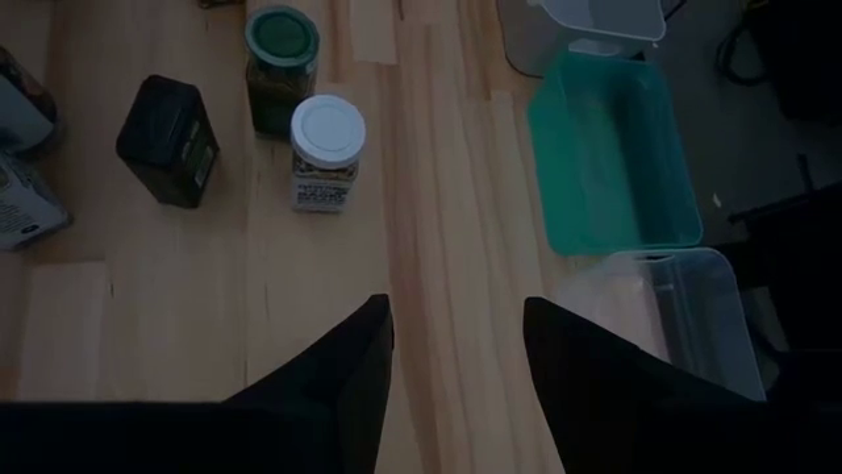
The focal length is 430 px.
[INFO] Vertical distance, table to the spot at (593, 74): 4.1 cm
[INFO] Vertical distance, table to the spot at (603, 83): 3.1 cm
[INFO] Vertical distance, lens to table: 34.4 cm
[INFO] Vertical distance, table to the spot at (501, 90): 0.0 cm
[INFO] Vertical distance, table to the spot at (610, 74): 4.5 cm
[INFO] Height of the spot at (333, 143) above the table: 10.6 cm
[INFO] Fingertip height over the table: 24.2 cm
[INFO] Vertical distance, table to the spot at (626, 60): 6.4 cm
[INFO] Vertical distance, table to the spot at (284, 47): 10.6 cm
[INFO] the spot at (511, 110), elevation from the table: 0.0 cm
